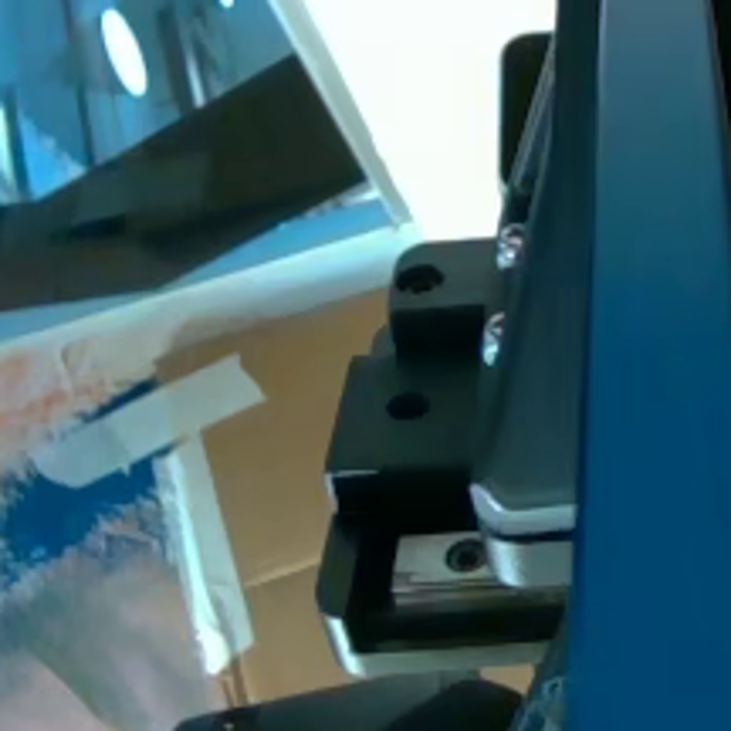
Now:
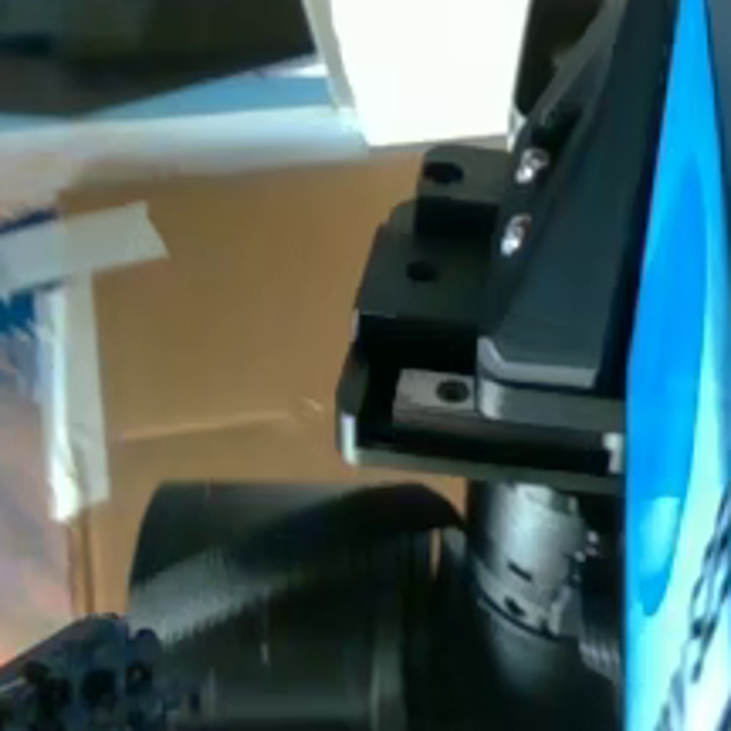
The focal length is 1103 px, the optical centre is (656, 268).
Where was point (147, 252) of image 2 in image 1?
[246, 400]
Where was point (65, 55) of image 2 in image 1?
[140, 231]
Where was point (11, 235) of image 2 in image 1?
[121, 409]
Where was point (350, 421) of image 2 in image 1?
moved
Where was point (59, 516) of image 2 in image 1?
[211, 669]
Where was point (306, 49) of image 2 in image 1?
[357, 177]
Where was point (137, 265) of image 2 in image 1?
[239, 414]
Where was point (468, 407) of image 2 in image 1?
moved
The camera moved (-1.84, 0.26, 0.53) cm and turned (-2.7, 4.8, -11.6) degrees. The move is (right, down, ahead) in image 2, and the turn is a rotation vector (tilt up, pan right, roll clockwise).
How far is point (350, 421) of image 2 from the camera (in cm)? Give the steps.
Same point in image 1: it moved, so can't triangulate
Depth ≈ 19.0 cm
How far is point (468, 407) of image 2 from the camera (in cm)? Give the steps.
Same point in image 1: it moved, so can't triangulate
Depth ≈ 19.1 cm
